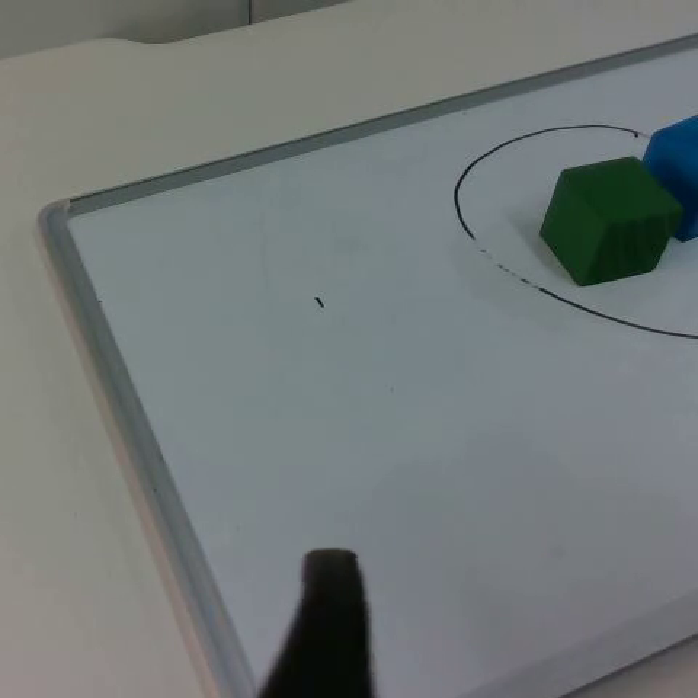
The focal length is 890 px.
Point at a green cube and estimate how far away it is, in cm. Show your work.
Position in the image: (611, 221)
Endpoints: (598, 163), (622, 277)
Span in the image = √((622 - 598)² + (277 - 163)²) = 116 px
Real span ≈ 6.7 cm
Depth = focal length · real span / span in the image = 890 · 6.7 / 116 = 51.4 cm
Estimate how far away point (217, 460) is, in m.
0.45
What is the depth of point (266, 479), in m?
0.45
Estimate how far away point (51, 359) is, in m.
0.50
